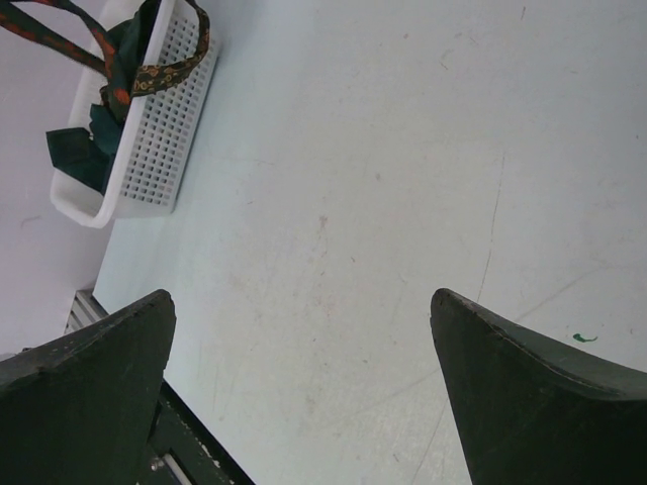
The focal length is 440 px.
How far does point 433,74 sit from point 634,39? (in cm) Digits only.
14.1
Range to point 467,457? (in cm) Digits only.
11.8
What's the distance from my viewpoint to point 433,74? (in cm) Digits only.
37.7
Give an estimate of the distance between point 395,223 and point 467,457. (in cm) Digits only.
26.6
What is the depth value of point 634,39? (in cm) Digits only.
28.1
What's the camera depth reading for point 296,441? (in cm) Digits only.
40.0
